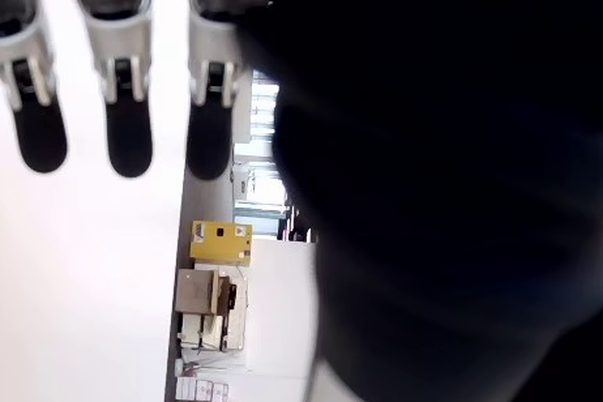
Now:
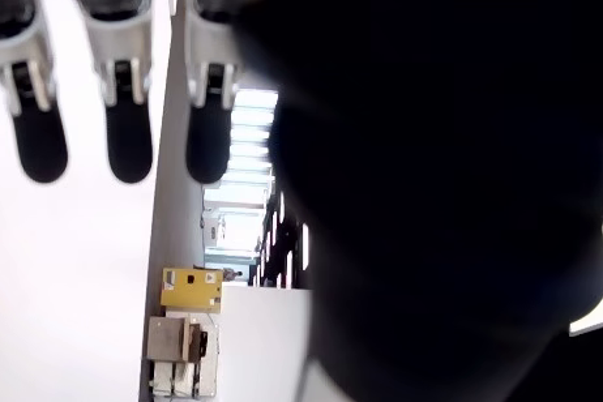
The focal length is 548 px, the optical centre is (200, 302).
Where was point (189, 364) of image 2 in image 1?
[218, 317]
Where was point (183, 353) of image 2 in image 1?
[212, 305]
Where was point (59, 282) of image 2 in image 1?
[84, 230]
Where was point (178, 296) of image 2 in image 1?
[207, 249]
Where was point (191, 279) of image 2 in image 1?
[220, 232]
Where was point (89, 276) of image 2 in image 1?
[118, 223]
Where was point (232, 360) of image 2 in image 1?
[261, 313]
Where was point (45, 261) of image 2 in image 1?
[67, 206]
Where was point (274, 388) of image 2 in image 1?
[302, 342]
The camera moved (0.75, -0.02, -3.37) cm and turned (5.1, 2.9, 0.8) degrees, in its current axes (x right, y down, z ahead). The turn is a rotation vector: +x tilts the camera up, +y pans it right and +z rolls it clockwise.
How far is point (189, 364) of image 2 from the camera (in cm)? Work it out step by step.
In image 1: (218, 317)
Lens distortion: small
With the camera's turn undone = (218, 317) rotated by (-5.1, -2.9, -0.8) degrees = (191, 366)
Parallax in x = 191 - 189 = 2 px, too small to triangulate
Depth ≈ 355.5 cm
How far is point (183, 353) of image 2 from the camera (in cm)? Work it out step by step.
In image 1: (212, 305)
Lens distortion: small
With the camera's turn undone = (212, 305) rotated by (-5.1, -2.9, -0.8) degrees = (185, 354)
Parallax in x = 185 - 183 = 2 px, too small to triangulate
Depth ≈ 351.7 cm
